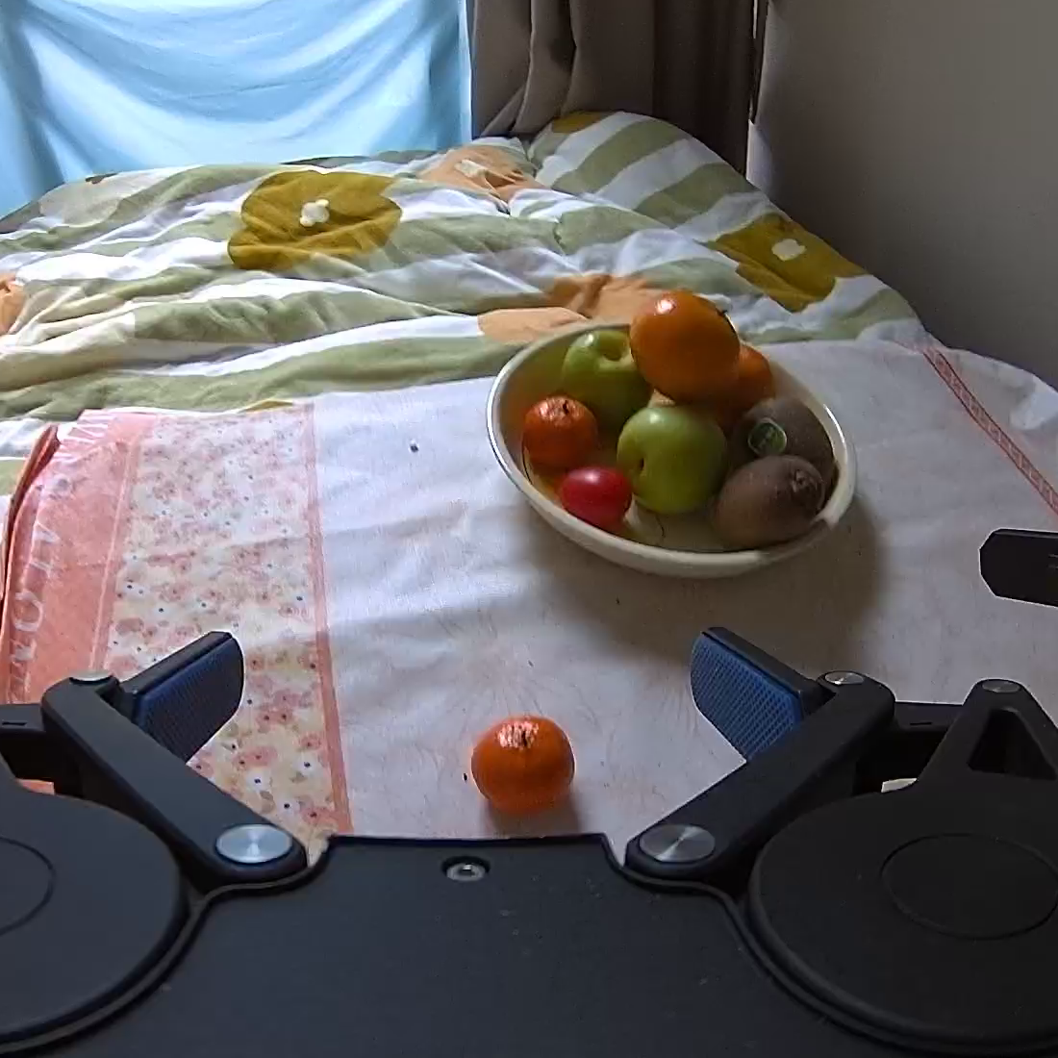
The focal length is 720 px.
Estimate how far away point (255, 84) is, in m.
1.31
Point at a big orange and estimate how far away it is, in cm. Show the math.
Location: (685, 344)
Opposite edges: (652, 303), (718, 391)
Span in pixels = √((718 − 652)² + (391 − 303)²) = 110 px
Actual span ≈ 5.3 cm
Distance from the camera = focal length × actual span / span in pixels = 720 × 5.3 / 110 = 34.7 cm
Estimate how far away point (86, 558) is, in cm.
33.9
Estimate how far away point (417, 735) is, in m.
0.27
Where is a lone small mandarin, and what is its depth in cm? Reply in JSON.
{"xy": [523, 763], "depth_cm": 23.5}
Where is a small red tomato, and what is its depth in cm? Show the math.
Location: (595, 496)
Opposite edges: (559, 480), (629, 506)
Span in pixels = √((629 − 559)² + (506 − 480)²) = 75 px
Actual span ≈ 3.6 cm
Distance from the camera = focal length × actual span / span in pixels = 720 × 3.6 / 75 = 34.6 cm
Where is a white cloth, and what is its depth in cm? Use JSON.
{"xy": [478, 578], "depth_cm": 33.1}
